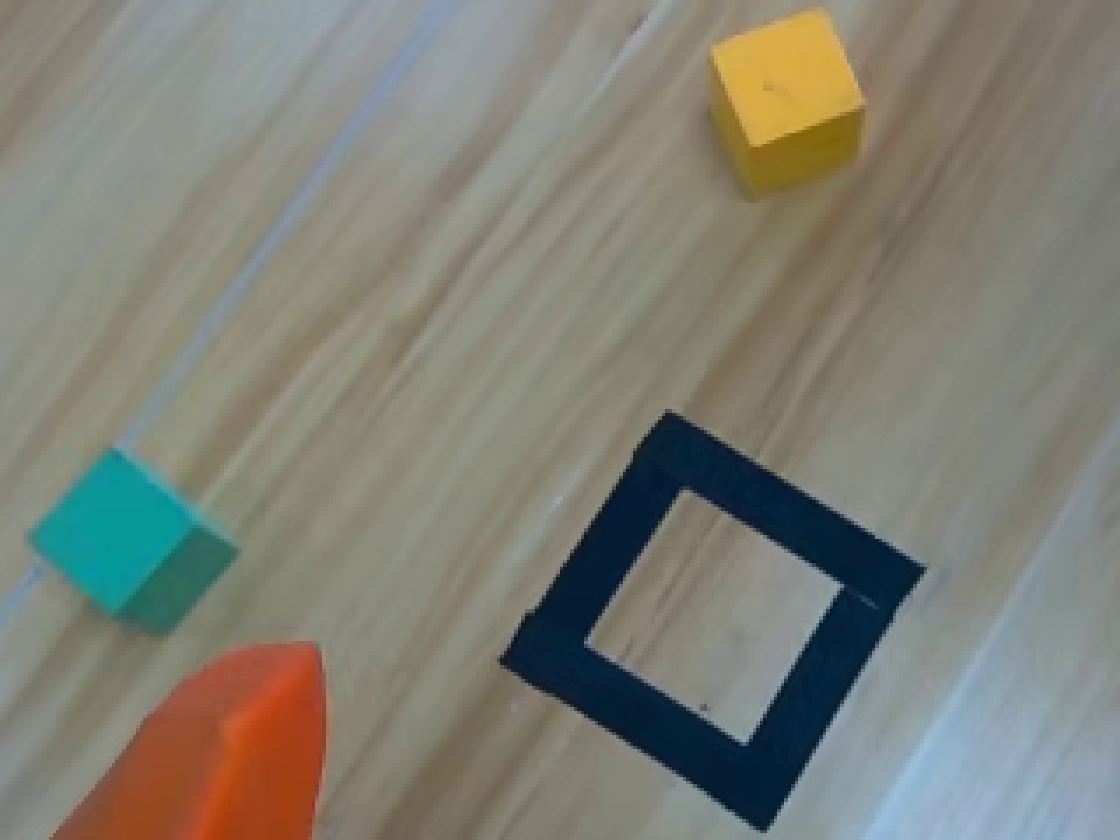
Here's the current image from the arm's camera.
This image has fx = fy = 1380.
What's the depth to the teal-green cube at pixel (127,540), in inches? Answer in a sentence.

The z-distance from the camera to the teal-green cube at pixel (127,540) is 16.9 inches.

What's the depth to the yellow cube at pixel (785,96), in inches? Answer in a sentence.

The z-distance from the camera to the yellow cube at pixel (785,96) is 17.5 inches.

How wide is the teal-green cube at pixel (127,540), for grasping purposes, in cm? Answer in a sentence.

The span of the teal-green cube at pixel (127,540) from edge to edge is 5.1 centimeters.

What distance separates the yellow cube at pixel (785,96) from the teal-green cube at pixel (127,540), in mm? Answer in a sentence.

The teal-green cube at pixel (127,540) lies at a distance from the yellow cube at pixel (785,96) of about 253 millimeters.

